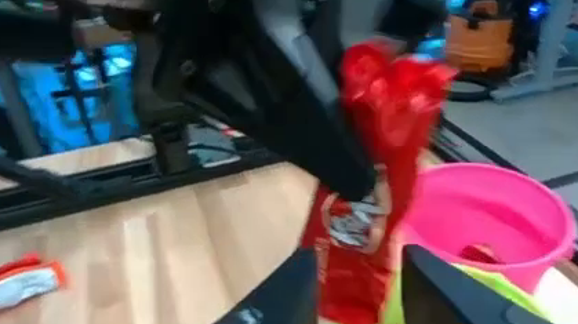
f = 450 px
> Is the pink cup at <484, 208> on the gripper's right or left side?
right
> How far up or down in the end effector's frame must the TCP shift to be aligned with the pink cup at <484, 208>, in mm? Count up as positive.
-119
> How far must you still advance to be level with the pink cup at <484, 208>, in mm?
326
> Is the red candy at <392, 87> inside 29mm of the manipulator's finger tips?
No
